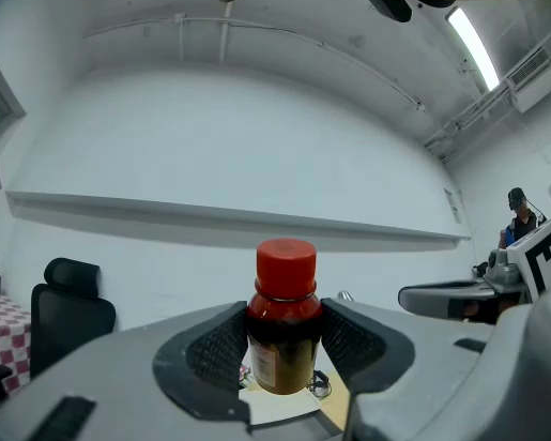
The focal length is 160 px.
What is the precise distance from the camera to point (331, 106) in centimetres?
144.6

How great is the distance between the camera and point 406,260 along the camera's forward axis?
3.860 ft

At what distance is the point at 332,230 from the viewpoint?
106.4 cm

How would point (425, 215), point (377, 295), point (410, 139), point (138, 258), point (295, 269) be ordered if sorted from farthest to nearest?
1. point (410, 139)
2. point (425, 215)
3. point (377, 295)
4. point (138, 258)
5. point (295, 269)

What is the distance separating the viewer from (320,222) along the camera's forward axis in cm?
93.3

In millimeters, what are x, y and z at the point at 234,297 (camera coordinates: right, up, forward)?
(-208, -389, 765)

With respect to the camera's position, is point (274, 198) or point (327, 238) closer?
point (274, 198)

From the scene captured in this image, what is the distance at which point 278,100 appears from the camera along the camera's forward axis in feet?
4.000

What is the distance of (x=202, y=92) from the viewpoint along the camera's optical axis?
102.1 centimetres

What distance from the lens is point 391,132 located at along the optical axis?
5.720ft

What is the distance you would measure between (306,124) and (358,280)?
1.244 meters

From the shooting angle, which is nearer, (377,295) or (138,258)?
(138,258)

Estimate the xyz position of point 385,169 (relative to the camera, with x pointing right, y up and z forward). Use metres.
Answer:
(1.033, 0.484, 1.304)

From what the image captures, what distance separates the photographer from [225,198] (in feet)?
2.527

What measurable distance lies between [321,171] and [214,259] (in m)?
0.844

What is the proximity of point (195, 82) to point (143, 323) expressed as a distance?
68.10 inches

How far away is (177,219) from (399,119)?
9.753 ft
